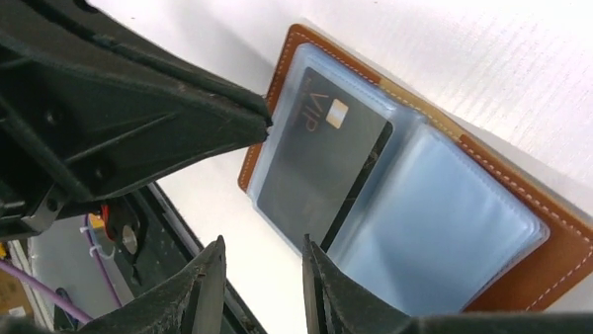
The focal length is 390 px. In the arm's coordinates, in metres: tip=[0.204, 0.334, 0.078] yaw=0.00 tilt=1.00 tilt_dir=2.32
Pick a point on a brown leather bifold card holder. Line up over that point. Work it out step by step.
Brown leather bifold card holder: pixel (532, 283)
Where the gripper would land: (340, 225)
Error right in the image: about 0.078 m
Error up in the image: about -0.006 m
Image right, in the arm's axes = (cos(yaw), sin(yaw)) = (cos(0.00), sin(0.00)) = (1.000, 0.000)
Image up, in the arm's axes = (-sin(yaw), cos(yaw)) = (0.000, 1.000)
Move = error right * image right + error up * image up = 0.078 * (1.000, 0.000) + (-0.006) * (0.000, 1.000) = (0.078, -0.006) m
Target = tip + move = (0.204, 0.334) + (0.078, -0.006) = (0.282, 0.328) m
Length of the move = sqrt(0.078^2 + (-0.006)^2) = 0.078 m
Lined up already (within 0.02 m)? 0.078 >= 0.02, so no
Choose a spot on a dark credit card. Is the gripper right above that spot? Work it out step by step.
Dark credit card: pixel (334, 137)
Where the gripper would land: (340, 225)
Error right in the image: about -0.003 m
Error up in the image: about 0.041 m
Image right, in the arm's axes = (cos(yaw), sin(yaw)) = (cos(0.00), sin(0.00)) = (1.000, 0.000)
Image up, in the arm's axes = (-sin(yaw), cos(yaw)) = (0.000, 1.000)
Move = error right * image right + error up * image up = -0.003 * (1.000, 0.000) + 0.041 * (0.000, 1.000) = (-0.003, 0.041) m
Target = tip + move = (0.204, 0.334) + (-0.003, 0.041) = (0.201, 0.375) m
Length of the move = sqrt((-0.003)^2 + 0.041^2) = 0.041 m
Lined up (within 0.02 m)? 0.041 >= 0.02, so no
